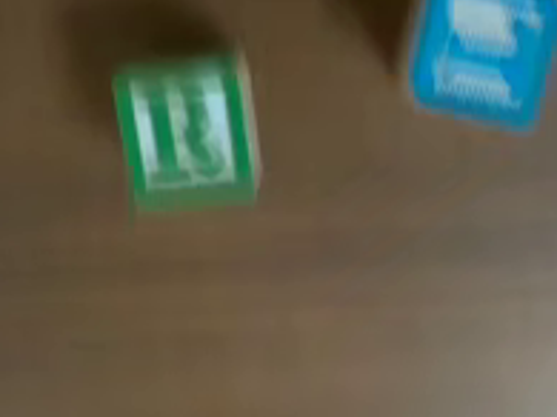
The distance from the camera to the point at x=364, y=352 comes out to 0.272 m.
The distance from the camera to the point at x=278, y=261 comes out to 0.268 m.
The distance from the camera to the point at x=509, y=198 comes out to 0.264 m.
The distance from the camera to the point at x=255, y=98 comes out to 0.258 m.
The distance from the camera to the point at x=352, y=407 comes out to 0.275 m.
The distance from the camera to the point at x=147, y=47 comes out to 0.255 m.
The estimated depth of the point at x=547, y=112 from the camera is 0.261 m.
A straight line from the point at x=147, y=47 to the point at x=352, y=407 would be 0.119 m long.
